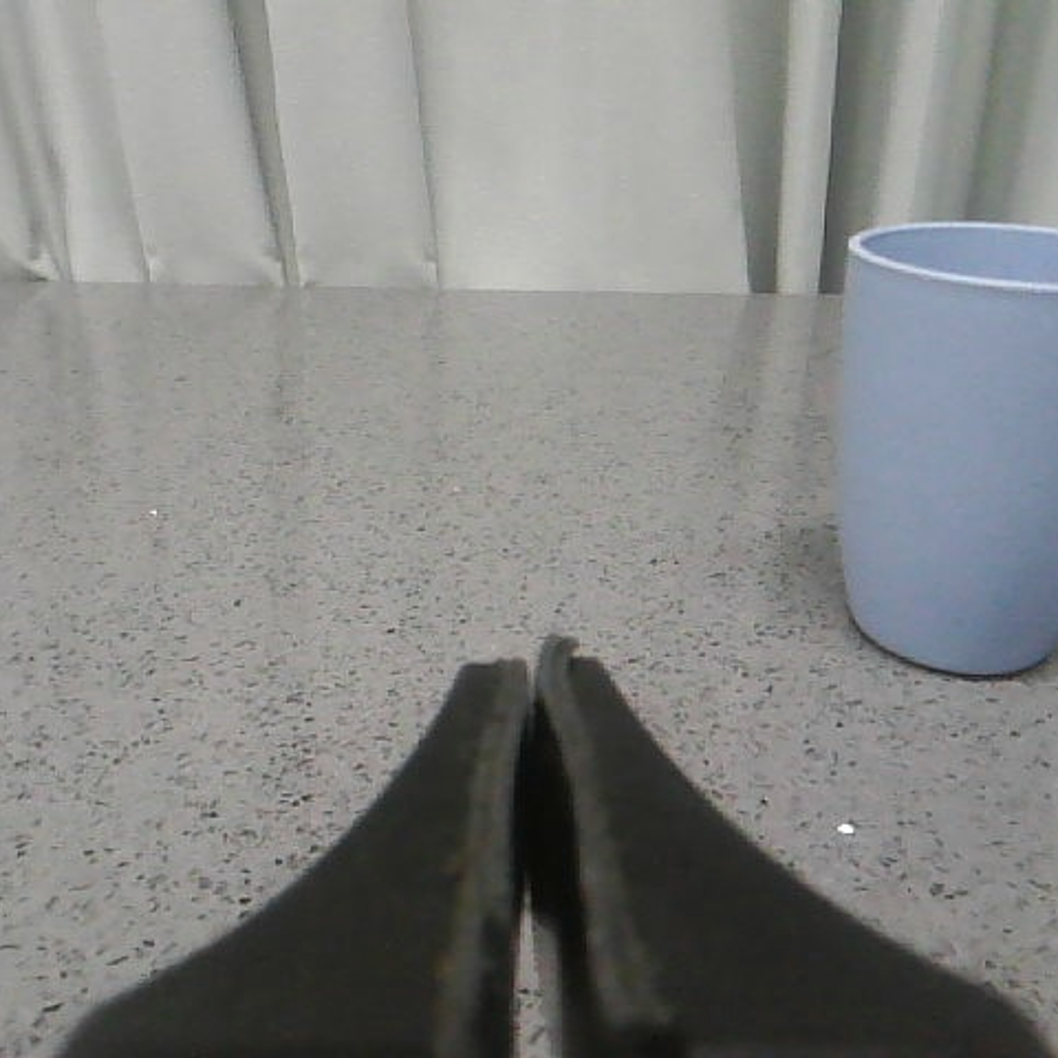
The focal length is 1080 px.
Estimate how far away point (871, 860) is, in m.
0.22
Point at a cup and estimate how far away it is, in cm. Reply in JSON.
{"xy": [1003, 347], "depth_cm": 23.6}
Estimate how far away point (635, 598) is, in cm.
32.0
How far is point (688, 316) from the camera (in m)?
0.62
